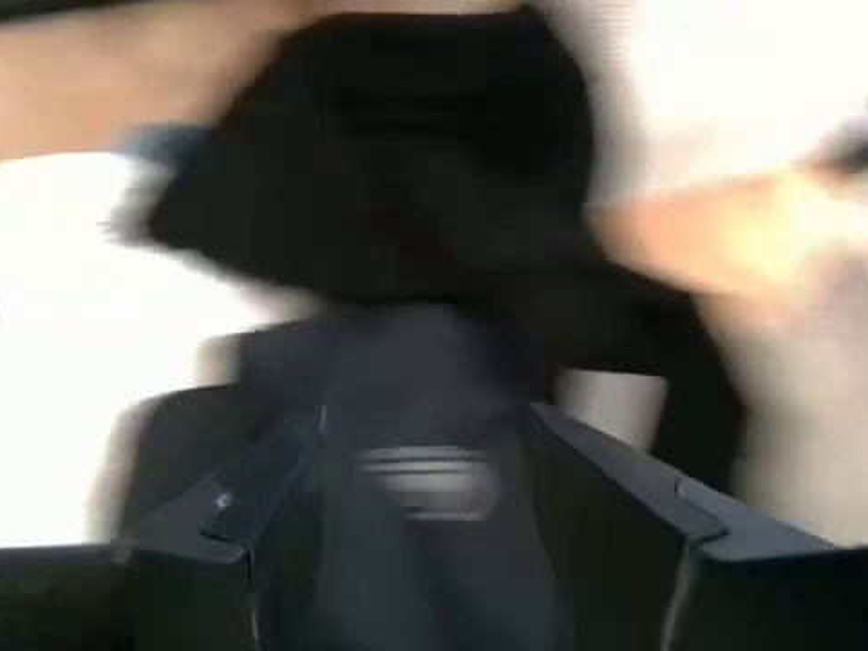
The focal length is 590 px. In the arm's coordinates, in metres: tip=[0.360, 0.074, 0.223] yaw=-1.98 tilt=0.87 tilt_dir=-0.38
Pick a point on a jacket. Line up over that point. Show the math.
Jacket: pixel (407, 199)
Spot straight below the gripper: (424, 552)
Gap right in the image: about -0.003 m
Gap up in the image: about 0.153 m
Image right, in the arm's axes = (cos(yaw), sin(yaw)) = (cos(-1.98), sin(-1.98)) = (-0.398, -0.917)
Image up, in the arm's axes = (-sin(yaw), cos(yaw)) = (0.917, -0.398)
Move = gap right * image right + gap up * image up = -0.003 * (-0.398, -0.917) + 0.153 * (0.917, -0.398) = (0.141, -0.058) m
Target = tip + move = (0.360, 0.074) + (0.141, -0.058) = (0.501, 0.016) m
Length of the move = sqrt(0.141^2 + (-0.058)^2) = 0.152 m
Already lined up (within 0.02 m)? 0.152 >= 0.02, so no
